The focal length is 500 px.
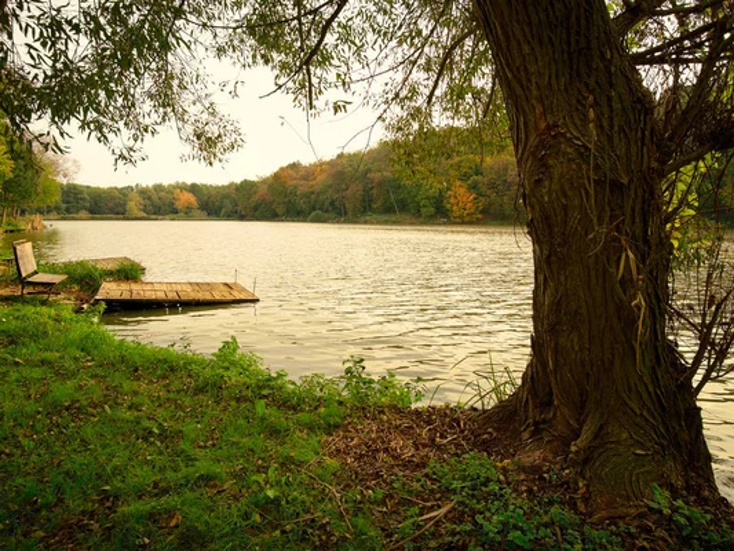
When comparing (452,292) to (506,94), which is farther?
(452,292)

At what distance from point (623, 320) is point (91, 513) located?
3.37m

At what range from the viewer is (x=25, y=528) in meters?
2.80

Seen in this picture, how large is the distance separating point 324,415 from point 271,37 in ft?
15.4

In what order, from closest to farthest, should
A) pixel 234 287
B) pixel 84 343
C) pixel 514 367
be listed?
pixel 84 343, pixel 514 367, pixel 234 287

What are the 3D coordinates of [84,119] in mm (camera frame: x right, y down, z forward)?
(-2445, -1353, 4347)

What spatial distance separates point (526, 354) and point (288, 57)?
5939mm

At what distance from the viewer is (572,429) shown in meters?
3.28

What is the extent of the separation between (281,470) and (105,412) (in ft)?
6.03

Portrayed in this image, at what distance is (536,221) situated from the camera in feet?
10.6

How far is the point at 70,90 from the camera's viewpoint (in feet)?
14.1

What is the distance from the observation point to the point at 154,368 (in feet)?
18.8

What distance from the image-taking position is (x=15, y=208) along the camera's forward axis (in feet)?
191

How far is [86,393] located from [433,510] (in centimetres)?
347

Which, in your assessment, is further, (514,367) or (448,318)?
(448,318)

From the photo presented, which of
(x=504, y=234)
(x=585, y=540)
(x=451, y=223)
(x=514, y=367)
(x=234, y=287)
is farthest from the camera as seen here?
(x=451, y=223)

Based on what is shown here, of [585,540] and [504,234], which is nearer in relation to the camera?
[585,540]

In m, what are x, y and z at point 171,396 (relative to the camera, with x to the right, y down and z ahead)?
(-1.89, 1.16, 4.85)

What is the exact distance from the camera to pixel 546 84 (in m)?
3.02

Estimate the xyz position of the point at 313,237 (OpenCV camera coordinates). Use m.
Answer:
(-4.74, -3.34, 44.41)

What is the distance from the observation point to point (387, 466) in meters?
3.53

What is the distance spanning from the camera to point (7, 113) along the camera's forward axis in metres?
4.08

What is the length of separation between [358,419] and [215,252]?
1053 inches
